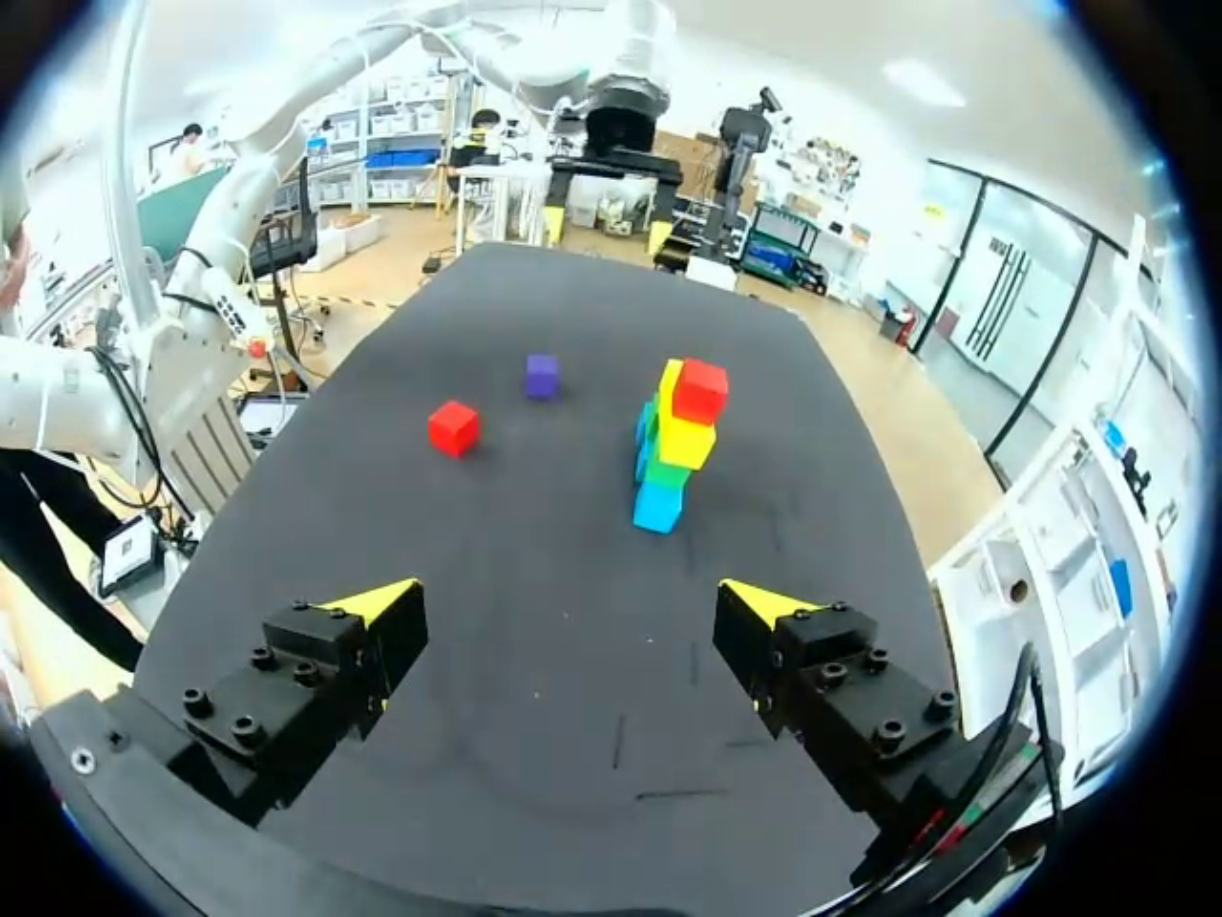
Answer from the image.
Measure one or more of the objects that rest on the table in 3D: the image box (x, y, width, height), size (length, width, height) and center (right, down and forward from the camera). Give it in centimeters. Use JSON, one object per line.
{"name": "blue cube", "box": [632, 481, 52, 54], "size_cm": [3.4, 2.0, 3.3], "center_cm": [3.3, 4.0, 30.3]}

